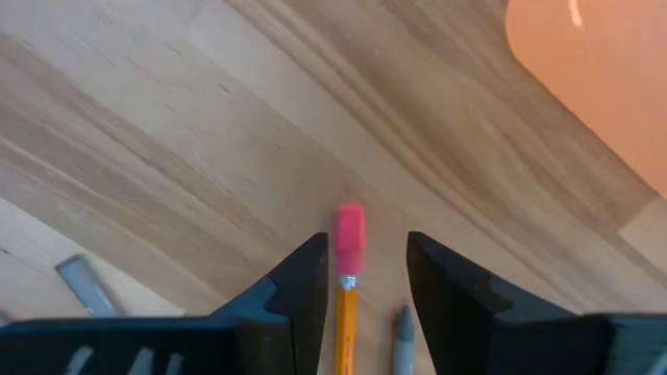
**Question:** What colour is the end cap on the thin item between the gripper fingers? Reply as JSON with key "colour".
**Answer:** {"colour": "pink"}

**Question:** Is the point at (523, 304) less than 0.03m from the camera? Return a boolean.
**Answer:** False

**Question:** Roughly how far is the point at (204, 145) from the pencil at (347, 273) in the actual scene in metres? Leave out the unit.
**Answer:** 0.071

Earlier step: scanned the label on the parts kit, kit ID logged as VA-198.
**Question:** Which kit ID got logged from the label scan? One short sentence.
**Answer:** The logged kit ID was VA-198.

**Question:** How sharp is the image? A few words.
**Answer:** Soft, slightly blurry

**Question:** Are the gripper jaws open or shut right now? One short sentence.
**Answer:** The gripper jaws are open.

